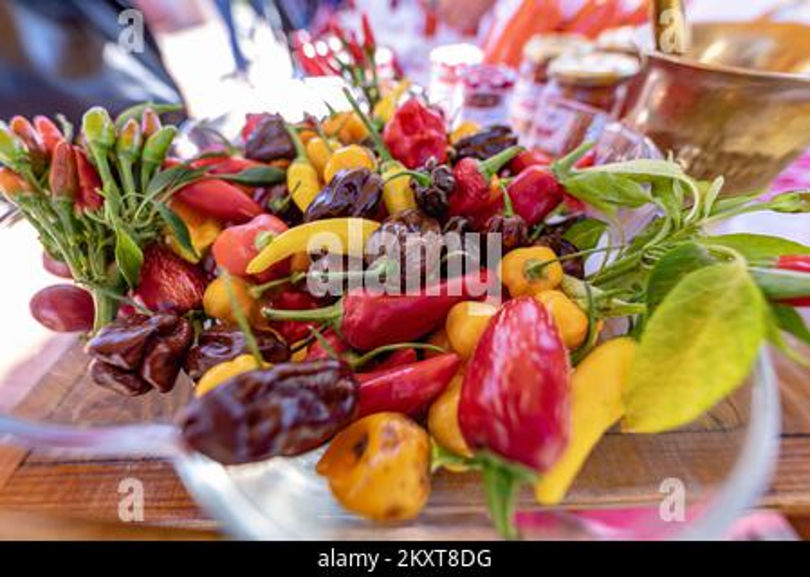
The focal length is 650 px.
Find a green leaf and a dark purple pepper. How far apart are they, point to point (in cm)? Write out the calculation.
Green leaf: at (695, 348), depth ~ 18.5 cm
Dark purple pepper: at (271, 412), depth ~ 19.2 cm
Difference in the image plane ~ 12.5 cm
Depth difference = 19.2 - 18.5 = 0.7 cm
Distance = sqrt(difference in the image plane**2 + depth difference**2) = sqrt(12.5**2 + 0.7**2) = 12.5 cm
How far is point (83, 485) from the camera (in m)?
0.239
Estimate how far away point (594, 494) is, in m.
0.216
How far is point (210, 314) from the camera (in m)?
0.268
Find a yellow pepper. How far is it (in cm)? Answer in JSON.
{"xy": [589, 413], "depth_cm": 20.4}
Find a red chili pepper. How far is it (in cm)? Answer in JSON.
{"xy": [516, 401], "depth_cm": 18.6}
